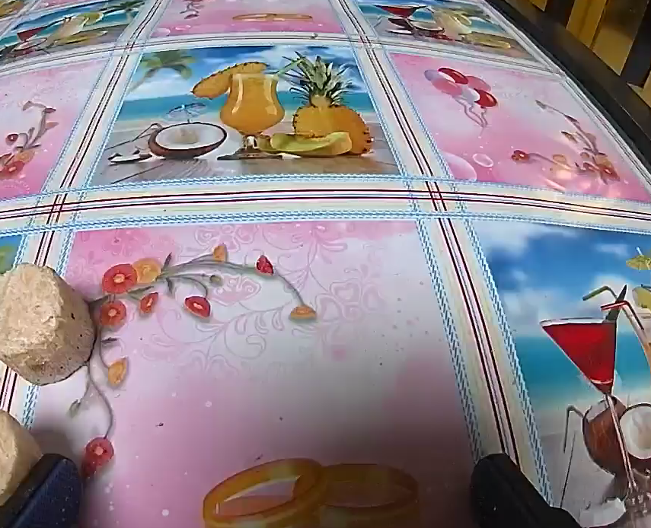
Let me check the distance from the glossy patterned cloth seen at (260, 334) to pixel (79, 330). 5.3 cm
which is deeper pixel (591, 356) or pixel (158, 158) Pixel (158, 158)
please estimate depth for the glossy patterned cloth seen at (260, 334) 13.5 cm
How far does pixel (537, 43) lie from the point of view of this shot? 33.7 cm
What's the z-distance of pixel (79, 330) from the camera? 11.8 cm
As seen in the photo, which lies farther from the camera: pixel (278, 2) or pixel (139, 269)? Pixel (278, 2)
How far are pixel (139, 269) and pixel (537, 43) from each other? 36.3 cm
